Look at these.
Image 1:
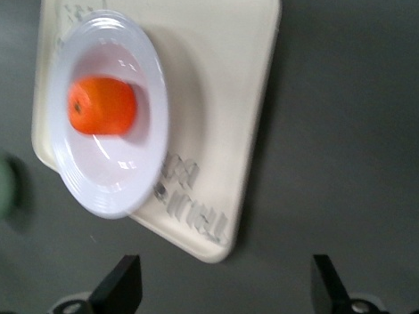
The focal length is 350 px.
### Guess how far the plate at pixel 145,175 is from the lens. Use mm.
367 mm.

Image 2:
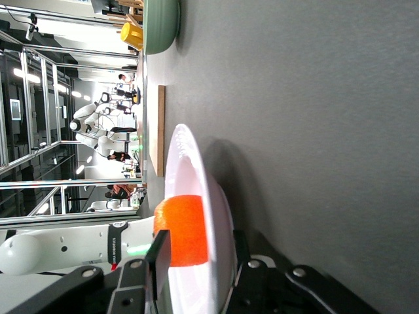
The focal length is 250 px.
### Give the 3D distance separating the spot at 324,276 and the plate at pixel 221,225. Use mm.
It comes to 66 mm.

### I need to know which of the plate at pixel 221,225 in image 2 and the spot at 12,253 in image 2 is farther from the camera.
The spot at 12,253 in image 2, I'd say.

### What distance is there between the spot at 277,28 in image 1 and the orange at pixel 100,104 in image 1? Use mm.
It's about 193 mm.

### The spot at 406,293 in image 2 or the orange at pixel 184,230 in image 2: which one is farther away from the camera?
That would be the orange at pixel 184,230 in image 2.

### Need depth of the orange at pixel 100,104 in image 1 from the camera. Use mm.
Roughly 361 mm.

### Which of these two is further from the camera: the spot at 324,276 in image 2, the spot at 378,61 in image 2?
The more distant is the spot at 324,276 in image 2.

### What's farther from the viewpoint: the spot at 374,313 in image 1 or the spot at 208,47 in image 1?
The spot at 208,47 in image 1 sits farther back.

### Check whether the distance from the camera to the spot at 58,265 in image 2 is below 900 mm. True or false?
true

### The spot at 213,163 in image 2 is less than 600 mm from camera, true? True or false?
true

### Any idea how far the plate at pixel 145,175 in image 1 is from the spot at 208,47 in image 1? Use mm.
They're about 145 mm apart.

